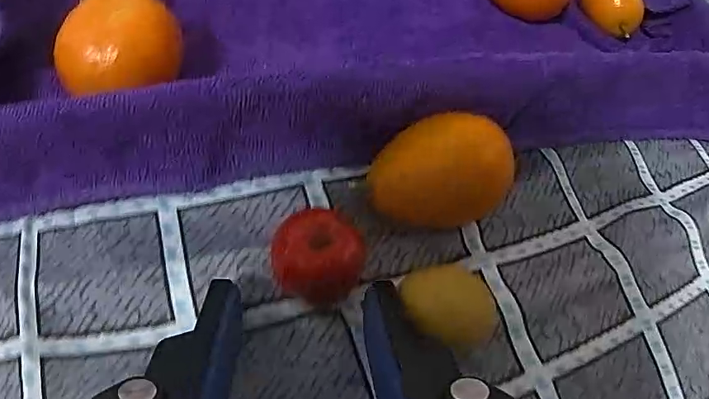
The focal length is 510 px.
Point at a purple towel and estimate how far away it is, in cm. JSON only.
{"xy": [334, 11], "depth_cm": 19.2}
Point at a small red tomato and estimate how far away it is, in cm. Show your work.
Location: (316, 247)
Opposite edges: (319, 208), (319, 304)
Apparent size = 304 - 208 = 96 px
Real size: about 2.3 cm
Distance from the camera = focal length * real size / apparent size = 510 * 2.3 / 96 = 12.2 cm
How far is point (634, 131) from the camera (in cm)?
16.6
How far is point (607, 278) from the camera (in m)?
0.133
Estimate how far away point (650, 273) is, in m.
0.134
